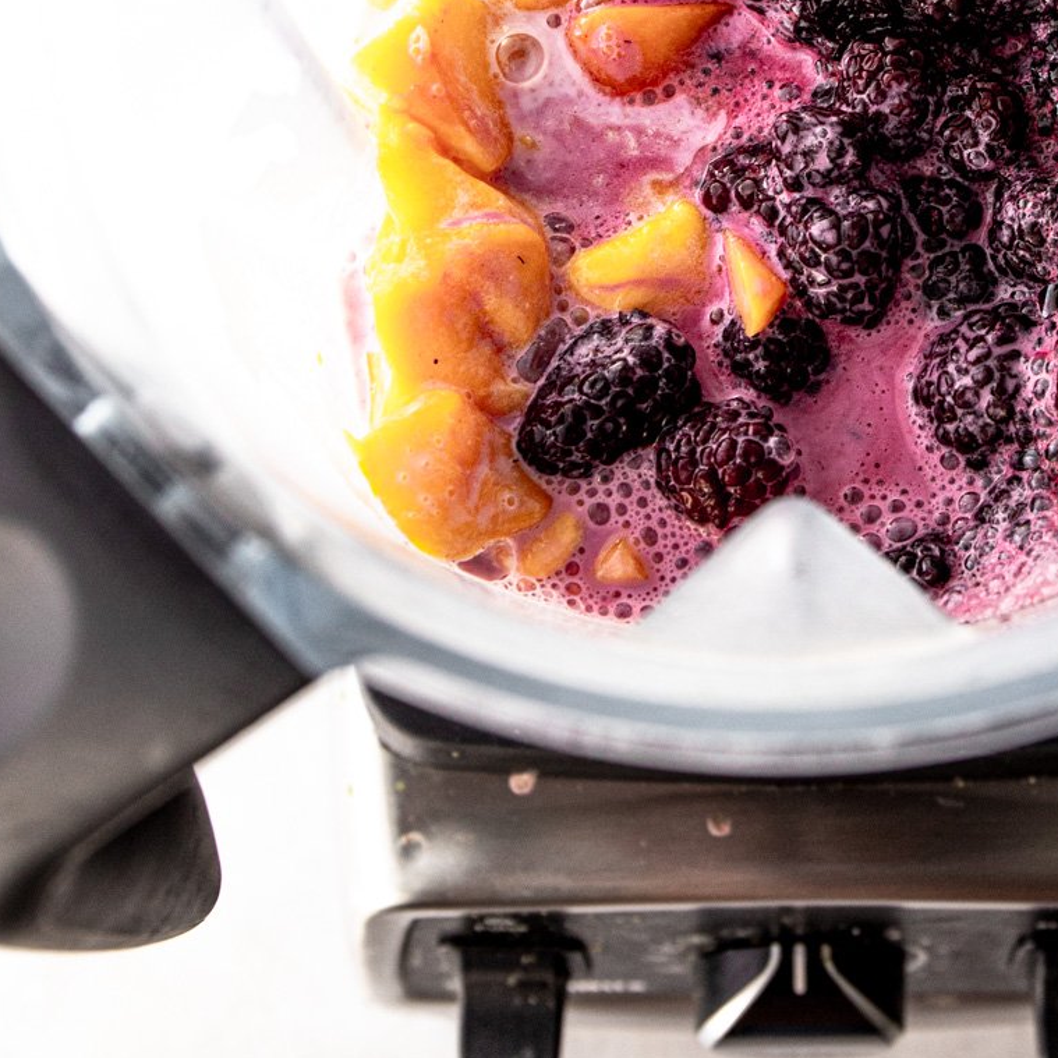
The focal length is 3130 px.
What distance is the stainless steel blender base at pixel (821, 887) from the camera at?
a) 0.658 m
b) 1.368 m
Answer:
a
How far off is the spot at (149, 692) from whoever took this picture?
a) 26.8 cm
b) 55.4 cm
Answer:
b
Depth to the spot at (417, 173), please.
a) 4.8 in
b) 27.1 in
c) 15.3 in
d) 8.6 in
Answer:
b
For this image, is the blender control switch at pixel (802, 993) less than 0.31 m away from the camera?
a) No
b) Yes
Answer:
a
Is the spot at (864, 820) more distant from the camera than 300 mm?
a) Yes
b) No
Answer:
a
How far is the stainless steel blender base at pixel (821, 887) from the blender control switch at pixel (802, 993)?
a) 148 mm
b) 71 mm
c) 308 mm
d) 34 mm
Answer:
d
